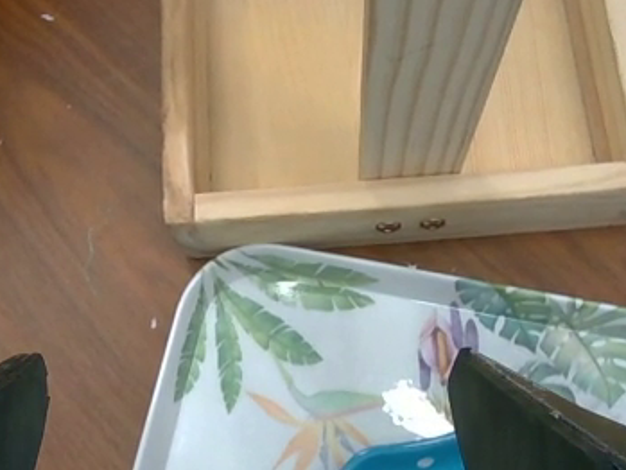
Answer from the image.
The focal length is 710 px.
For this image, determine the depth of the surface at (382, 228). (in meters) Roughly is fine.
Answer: 0.36 meters
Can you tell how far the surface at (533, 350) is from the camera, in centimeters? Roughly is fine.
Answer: 35 centimeters
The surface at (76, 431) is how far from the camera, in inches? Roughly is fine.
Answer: 14 inches
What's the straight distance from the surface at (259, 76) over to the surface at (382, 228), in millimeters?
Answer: 124 millimeters
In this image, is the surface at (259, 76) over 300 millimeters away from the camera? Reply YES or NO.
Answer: YES
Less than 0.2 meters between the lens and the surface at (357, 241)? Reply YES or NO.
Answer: NO
